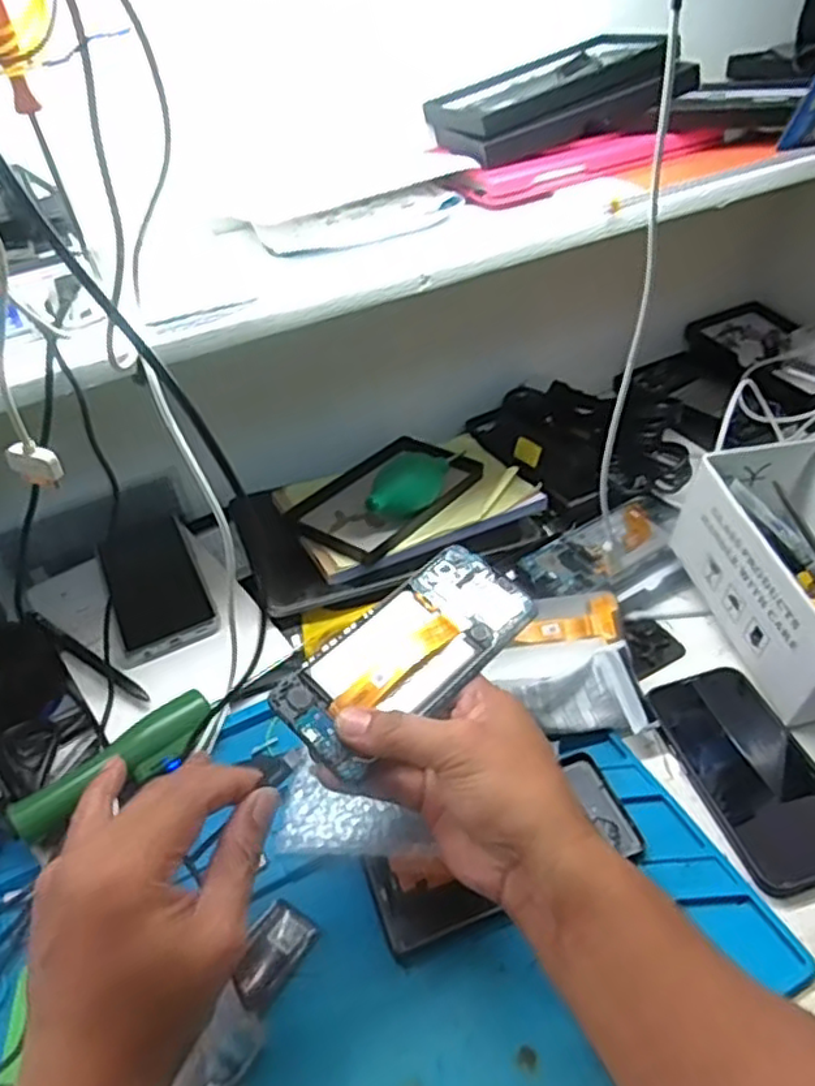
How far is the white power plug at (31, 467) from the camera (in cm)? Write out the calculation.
Edges: (12, 444), (59, 482)
Actual size: about 2.7 cm
Size in pixels = sqrt((59 - 12)^2 + (482 - 444)^2) = 60 px
Focal length: about 750 px
Distance = focal length * actual size / size in pixels = 750 * 2.7 / 60 = 33.8 cm
